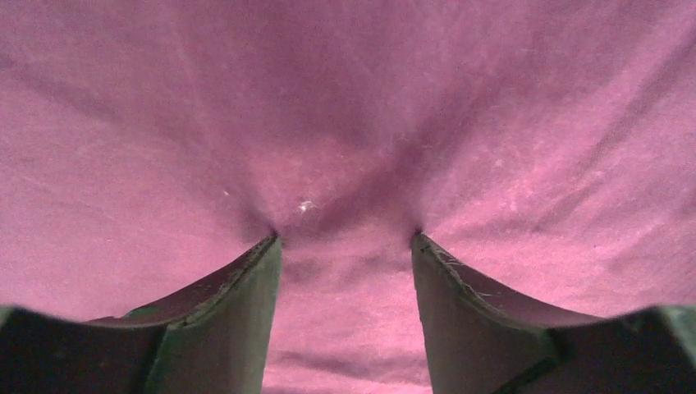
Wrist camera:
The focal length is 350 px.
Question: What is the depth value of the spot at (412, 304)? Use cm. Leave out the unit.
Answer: 17.4

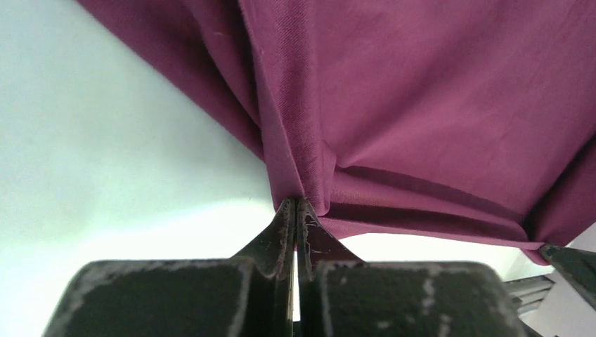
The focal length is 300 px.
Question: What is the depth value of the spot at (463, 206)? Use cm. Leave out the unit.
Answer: 27.4

